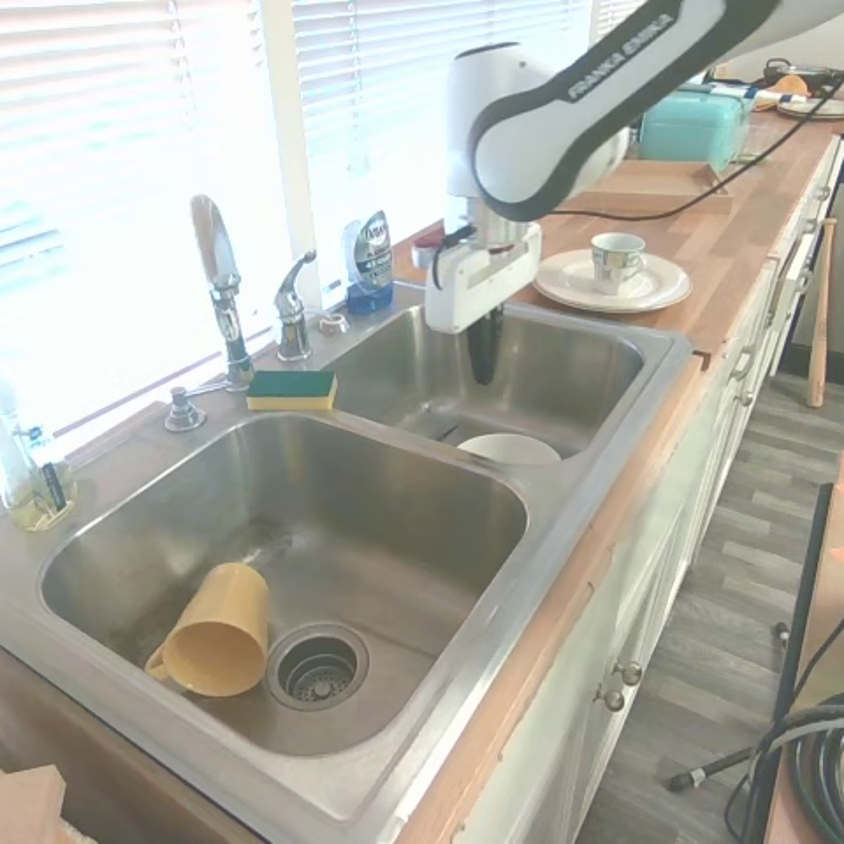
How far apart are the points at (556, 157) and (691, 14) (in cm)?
12.6
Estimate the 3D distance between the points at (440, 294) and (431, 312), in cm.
2.2
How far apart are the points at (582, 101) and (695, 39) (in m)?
0.083
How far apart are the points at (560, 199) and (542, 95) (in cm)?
8.0
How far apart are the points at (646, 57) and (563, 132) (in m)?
0.074
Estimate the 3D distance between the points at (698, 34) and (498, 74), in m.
0.203
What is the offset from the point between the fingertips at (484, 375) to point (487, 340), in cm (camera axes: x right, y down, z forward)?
0.0, -3.7, -4.2
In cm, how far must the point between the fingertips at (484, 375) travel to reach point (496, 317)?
7.5
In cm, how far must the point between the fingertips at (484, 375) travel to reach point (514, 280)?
11.7
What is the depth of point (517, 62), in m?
0.626
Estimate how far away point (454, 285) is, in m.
0.679
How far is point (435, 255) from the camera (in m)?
0.666
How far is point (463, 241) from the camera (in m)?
0.698
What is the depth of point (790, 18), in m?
0.471
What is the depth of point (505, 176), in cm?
56.0
